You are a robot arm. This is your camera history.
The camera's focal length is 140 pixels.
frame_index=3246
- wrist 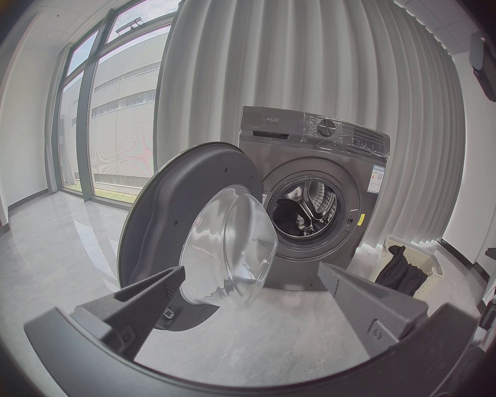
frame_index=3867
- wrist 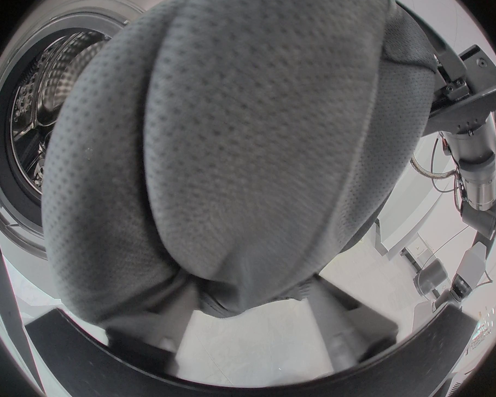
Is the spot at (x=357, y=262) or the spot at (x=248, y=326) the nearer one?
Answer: The spot at (x=248, y=326).
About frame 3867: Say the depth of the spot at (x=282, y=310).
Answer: 0.485 metres.
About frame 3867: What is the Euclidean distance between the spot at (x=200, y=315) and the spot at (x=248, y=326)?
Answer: 0.172 metres.
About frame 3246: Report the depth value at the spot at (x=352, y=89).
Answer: 0.630 metres.
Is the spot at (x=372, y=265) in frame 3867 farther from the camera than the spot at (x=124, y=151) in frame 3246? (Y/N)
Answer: N.
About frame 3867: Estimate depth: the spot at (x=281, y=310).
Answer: 0.481 metres.
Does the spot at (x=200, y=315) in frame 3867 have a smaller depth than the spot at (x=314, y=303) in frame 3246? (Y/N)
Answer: Y.
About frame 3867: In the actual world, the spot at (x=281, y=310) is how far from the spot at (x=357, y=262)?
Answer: 0.845 metres.
